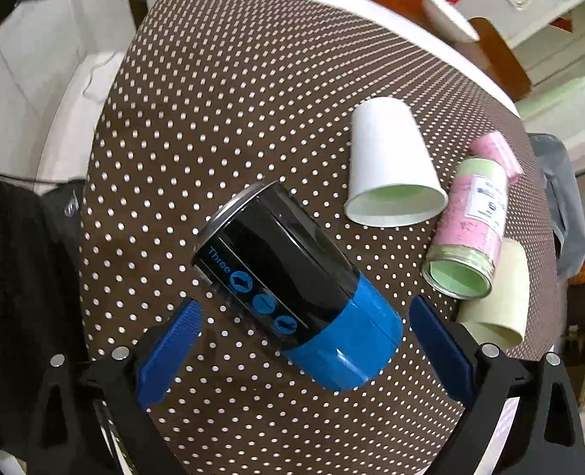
Question: If I'm looking through this camera, how far away is the dotted tablecloth at [228, 104] (cm)?
Answer: around 17.7 cm

Question: Depth estimate for pixel [148, 96], please. Measure in cm.
Answer: around 15.4 cm

Question: Quick one: depth of pixel [273, 208] (cm)?
Answer: around 11.0 cm

Question: From the camera's viewpoint, is pixel [411, 374] closer in than pixel [198, 276]? (Y/N)
Answer: N

Question: Would pixel [501, 282] be more than 9 cm from the camera in this shot? (Y/N)
Answer: Y

Question: Now determine: pixel [343, 321] or pixel [432, 183], which is farther from the camera?
Answer: pixel [432, 183]

